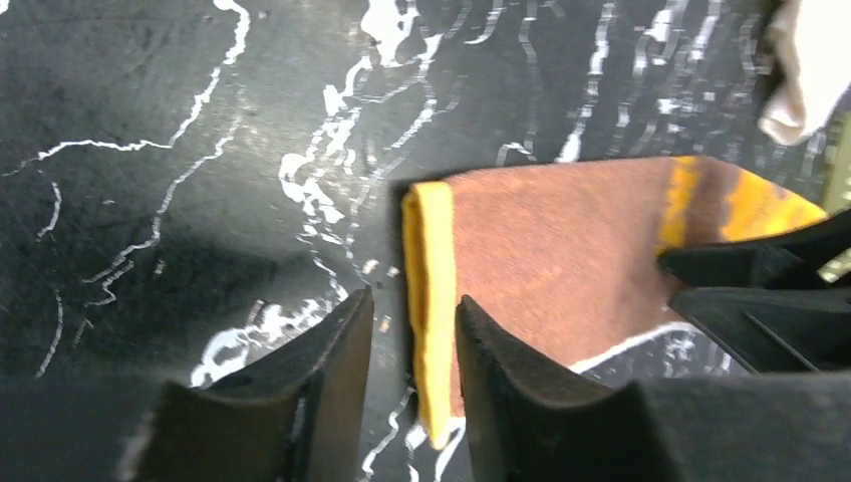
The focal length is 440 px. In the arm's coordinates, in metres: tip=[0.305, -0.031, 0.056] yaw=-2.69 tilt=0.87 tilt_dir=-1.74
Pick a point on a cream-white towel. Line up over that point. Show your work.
Cream-white towel: pixel (811, 24)
Where the gripper would land: (360, 274)
Gap right in the image ≈ 0.350 m
Gap up in the image ≈ 0.145 m
Image right, in the arm's axes = (cos(yaw), sin(yaw)) = (cos(-2.69), sin(-2.69)) = (-0.900, -0.436)
Image up, in the arm's axes = (-sin(yaw), cos(yaw)) = (0.436, -0.900)
Move = gap right × image right + gap up × image up = 0.350 × (-0.900, -0.436) + 0.145 × (0.436, -0.900) = (-0.252, -0.283) m
Target = tip + move = (0.305, -0.031) + (-0.252, -0.283) = (0.053, -0.314) m
Length of the move = √((-0.252)² + (-0.283)²) = 0.379 m
Lined up to begin with (within 0.02 m)? 0.379 ≥ 0.02, so no
